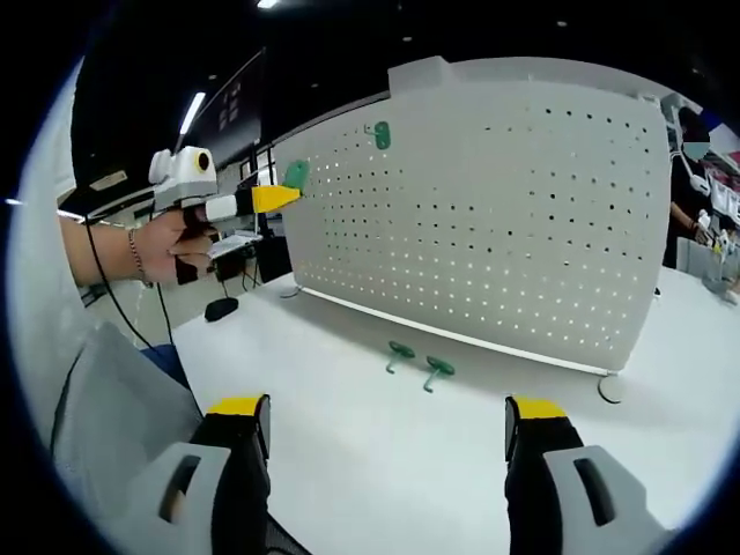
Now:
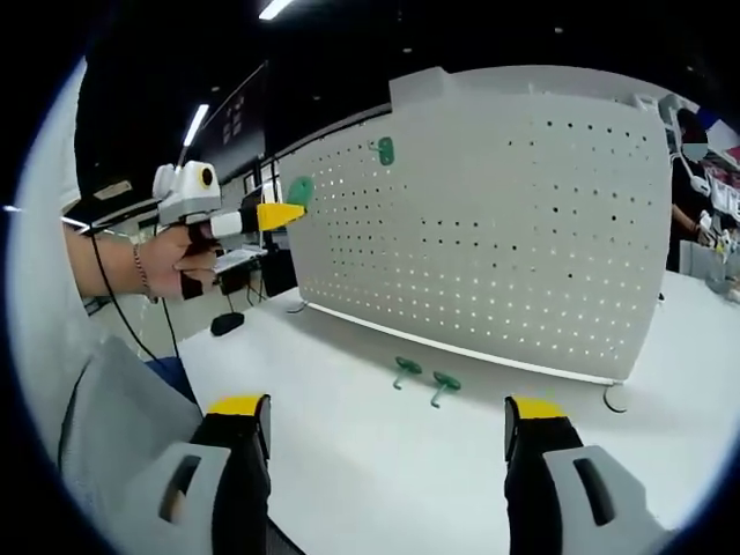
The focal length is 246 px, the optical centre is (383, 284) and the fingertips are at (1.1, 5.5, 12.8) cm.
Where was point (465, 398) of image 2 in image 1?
[458, 383]
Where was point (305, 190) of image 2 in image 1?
[301, 172]
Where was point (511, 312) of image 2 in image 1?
[506, 298]
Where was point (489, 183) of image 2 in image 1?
[486, 168]
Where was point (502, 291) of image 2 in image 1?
[497, 277]
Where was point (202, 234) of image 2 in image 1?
[197, 217]
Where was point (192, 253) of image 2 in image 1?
[187, 238]
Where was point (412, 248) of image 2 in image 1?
[407, 231]
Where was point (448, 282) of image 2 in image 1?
[442, 266]
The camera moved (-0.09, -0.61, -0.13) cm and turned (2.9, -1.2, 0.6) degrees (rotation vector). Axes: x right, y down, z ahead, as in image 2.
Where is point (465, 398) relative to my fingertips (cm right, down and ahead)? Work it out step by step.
Match in image 1: (458, 383)
Lens distortion: too large to triangulate
Depth ≈ 28.4 cm
Right of the camera ≈ 10.7 cm
Down from the camera ≈ 14.9 cm
From the fingertips = (right, down, depth) - fingertips = (10.7, 14.9, 28.4) - (1.1, 5.5, 12.8) = (9.6, 9.4, 15.6) cm
Would the fingertips close on that exact spot? no
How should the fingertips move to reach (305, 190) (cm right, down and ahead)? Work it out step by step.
Match in image 1: (301, 172)
Lens distortion: too large to triangulate
Depth ≈ 23.3 cm
Right of the camera ≈ -8.1 cm
Down from the camera ≈ -9.8 cm
From the fingertips = (right, down, depth) - fingertips = (-8.1, -9.8, 23.3) - (1.1, 5.5, 12.8) = (-9.2, -15.3, 10.5) cm
Would the fingertips close on that exact spot? no
